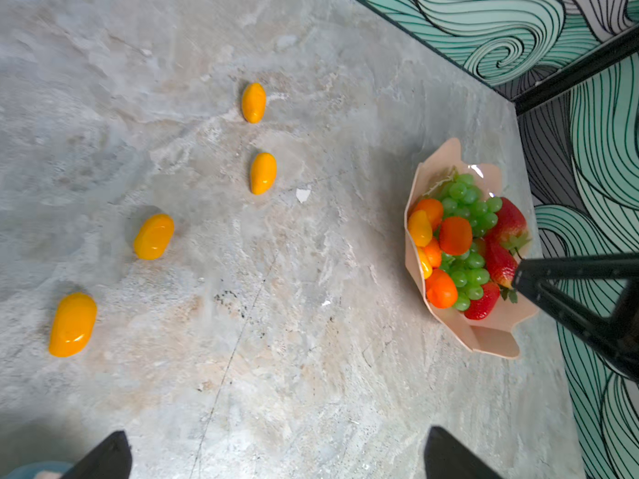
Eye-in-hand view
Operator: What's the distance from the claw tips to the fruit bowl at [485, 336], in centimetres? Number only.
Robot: 36.5
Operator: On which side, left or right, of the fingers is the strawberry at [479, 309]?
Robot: right
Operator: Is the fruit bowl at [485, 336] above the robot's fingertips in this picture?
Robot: yes
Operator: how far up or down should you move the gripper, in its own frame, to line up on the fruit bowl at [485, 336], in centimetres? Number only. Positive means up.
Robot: -14.7
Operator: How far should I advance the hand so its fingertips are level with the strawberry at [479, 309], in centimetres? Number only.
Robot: 24.7
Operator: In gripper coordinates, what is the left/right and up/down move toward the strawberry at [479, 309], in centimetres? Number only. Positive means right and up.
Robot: (24.3, -12.5)
